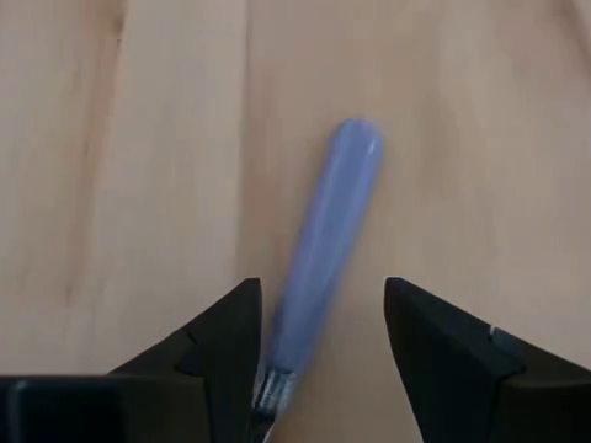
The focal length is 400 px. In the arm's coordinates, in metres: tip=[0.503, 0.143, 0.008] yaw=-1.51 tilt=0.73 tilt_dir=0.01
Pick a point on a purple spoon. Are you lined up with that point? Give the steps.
Purple spoon: pixel (319, 234)
Spot straight below the gripper: (327, 295)
Error right in the image ≈ -0.003 m
Error up in the image ≈ 0.018 m
Image right, in the arm's axes = (cos(yaw), sin(yaw)) = (cos(-1.51), sin(-1.51)) = (0.061, -0.998)
Image up, in the arm's axes = (-sin(yaw), cos(yaw)) = (0.998, 0.061)
Move = error right * image right + error up * image up = -0.003 * (0.061, -0.998) + 0.018 * (0.998, 0.061) = (0.018, 0.004) m
New position = tip + move = (0.503, 0.143) + (0.018, 0.004) = (0.521, 0.147) m
Length of the move = sqrt(0.018^2 + 0.004^2) = 0.018 m
Lined up (within 0.02 m)? 0.018 < 0.02, so yes
